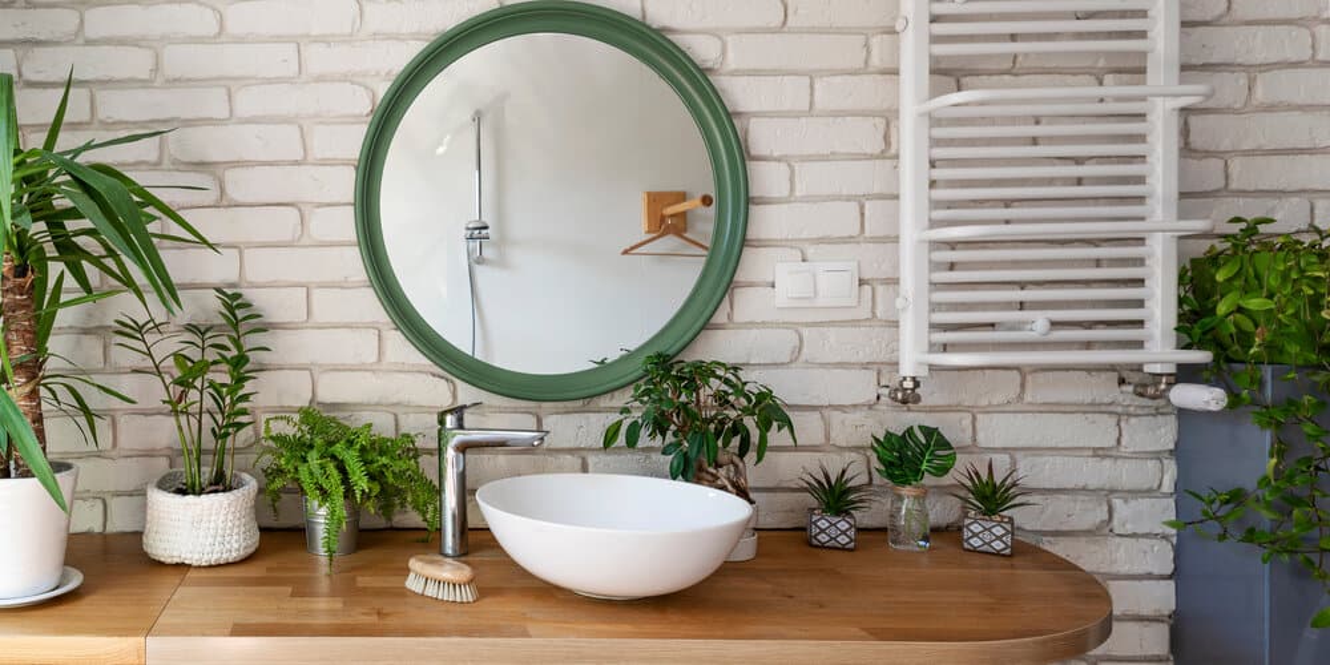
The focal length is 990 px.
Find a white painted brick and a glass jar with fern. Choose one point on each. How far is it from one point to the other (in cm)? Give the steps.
White painted brick: at (794, 52), depth ≈ 177.7 cm
Glass jar with fern: at (910, 479), depth ≈ 166.3 cm
Gap in the image plane ≈ 76.9 cm
Depth gap = 177.7 - 166.3 = 11.4 cm
Distance = √(gap in the image plane² + depth gap²) = √(76.9² + 11.4²) = 77.7 cm
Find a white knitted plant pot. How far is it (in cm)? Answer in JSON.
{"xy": [201, 523], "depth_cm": 158.1}
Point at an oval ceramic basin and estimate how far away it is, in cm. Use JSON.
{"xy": [612, 530], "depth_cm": 136.7}
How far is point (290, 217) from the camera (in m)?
1.781
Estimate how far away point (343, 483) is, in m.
1.627
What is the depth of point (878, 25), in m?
1.778
